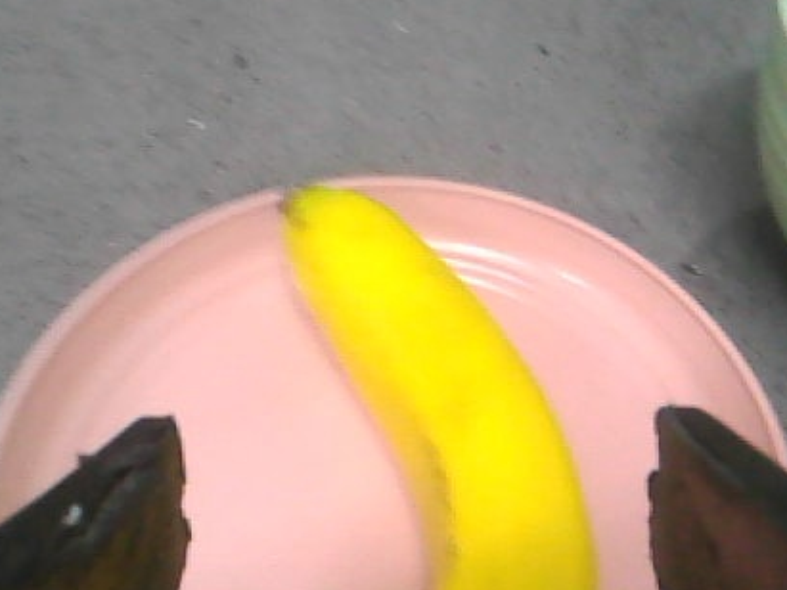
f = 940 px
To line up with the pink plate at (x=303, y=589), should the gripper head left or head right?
Left

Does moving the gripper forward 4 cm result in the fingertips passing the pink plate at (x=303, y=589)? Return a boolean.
False

